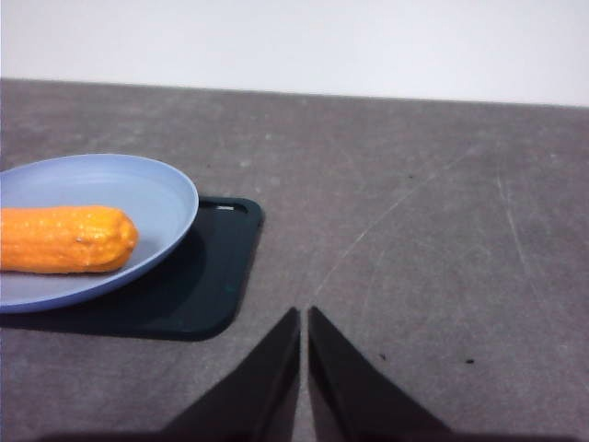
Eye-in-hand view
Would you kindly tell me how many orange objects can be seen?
There is one orange object.
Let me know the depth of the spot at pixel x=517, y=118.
63 centimetres.
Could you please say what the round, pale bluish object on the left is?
A plate
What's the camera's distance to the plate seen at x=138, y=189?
39 centimetres.
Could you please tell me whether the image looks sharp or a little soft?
A little soft
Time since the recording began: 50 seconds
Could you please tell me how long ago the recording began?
The recording began 50 seconds ago.
